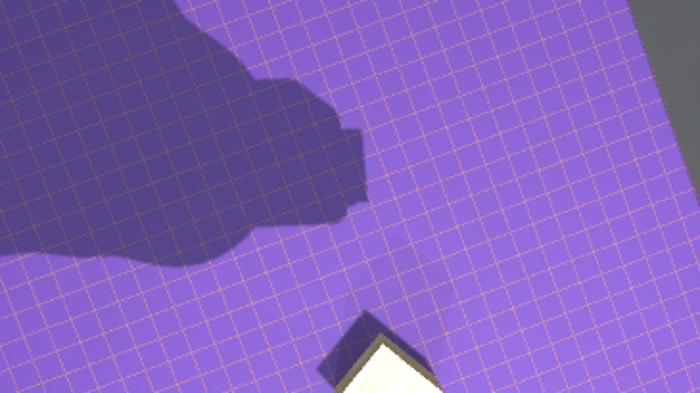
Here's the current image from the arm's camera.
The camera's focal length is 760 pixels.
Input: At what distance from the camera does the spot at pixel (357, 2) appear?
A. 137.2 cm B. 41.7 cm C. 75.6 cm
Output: B.
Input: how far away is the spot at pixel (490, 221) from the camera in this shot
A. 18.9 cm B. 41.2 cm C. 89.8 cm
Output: B.
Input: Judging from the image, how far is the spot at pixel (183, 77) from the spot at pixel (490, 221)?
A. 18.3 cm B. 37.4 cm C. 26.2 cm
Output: A.
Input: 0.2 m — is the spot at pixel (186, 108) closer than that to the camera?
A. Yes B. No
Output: B.
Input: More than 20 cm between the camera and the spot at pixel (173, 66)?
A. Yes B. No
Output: A.
